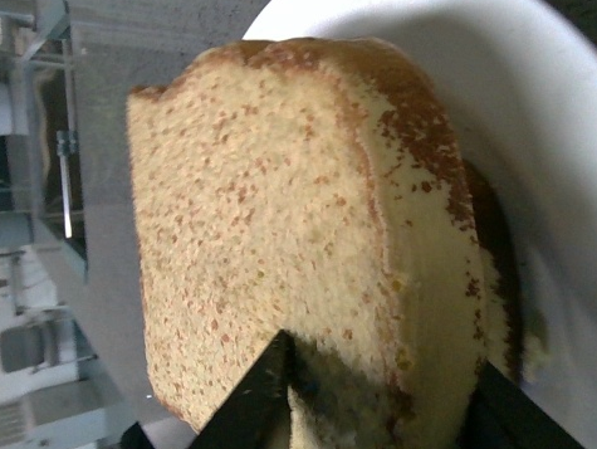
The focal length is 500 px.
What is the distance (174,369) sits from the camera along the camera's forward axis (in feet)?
0.52

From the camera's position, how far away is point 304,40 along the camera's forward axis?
3.72 inches

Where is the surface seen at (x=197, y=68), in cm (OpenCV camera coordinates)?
(-2.5, -3.8, 12.4)

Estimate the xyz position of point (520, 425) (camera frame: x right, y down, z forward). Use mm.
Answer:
(32, 29, 71)

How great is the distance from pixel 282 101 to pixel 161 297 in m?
0.09

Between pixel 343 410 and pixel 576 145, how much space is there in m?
0.06

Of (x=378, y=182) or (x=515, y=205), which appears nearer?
(x=378, y=182)

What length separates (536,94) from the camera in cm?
9.2

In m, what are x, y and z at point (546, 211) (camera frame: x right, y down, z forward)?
(0.050, -0.003, 0.099)

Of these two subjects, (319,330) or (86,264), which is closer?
(319,330)

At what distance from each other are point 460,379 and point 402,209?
29 millimetres

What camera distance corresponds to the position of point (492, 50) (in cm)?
9.8

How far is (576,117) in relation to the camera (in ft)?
0.28

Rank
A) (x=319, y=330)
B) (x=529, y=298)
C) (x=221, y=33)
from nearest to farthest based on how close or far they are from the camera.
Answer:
1. (x=319, y=330)
2. (x=529, y=298)
3. (x=221, y=33)

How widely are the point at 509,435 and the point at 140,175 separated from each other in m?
0.13

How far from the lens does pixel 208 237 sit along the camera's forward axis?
128mm

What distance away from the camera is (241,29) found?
9.86 inches

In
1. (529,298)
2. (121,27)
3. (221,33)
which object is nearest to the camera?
(529,298)

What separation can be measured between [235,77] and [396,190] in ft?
0.17

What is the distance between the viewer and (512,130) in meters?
0.10

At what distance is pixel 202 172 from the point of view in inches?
5.02

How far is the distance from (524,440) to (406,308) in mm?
24
